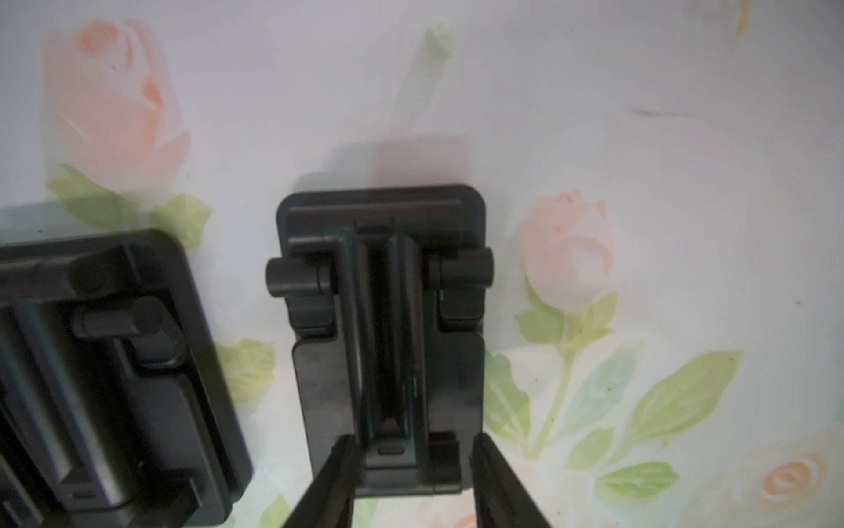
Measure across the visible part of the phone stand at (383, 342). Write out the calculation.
Real size ≈ 6.9 cm
Edge pixels: (293, 347), (482, 337)
Size in the image = √((482 - 293)² + (347 - 337)²) = 189 px
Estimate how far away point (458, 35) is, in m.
0.09
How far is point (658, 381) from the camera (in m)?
0.13
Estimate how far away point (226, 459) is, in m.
0.13
